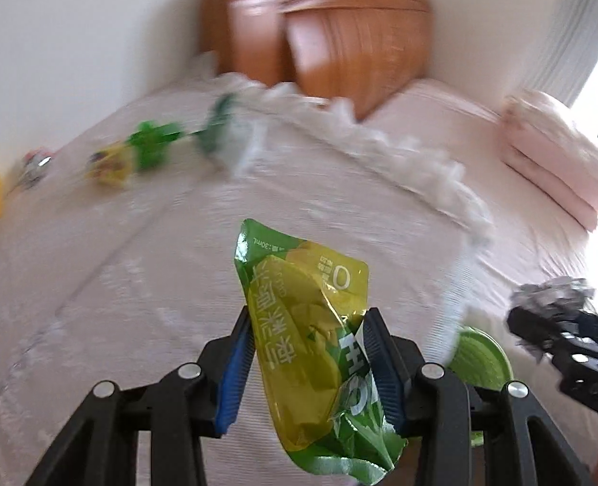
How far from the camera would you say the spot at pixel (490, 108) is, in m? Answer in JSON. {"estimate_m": 1.381}
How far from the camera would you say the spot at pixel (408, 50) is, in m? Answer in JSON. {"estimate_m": 1.018}
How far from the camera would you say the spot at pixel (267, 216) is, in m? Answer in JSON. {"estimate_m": 0.302}
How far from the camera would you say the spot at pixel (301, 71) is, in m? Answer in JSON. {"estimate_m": 0.564}
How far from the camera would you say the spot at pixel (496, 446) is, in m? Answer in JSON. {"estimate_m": 0.050}
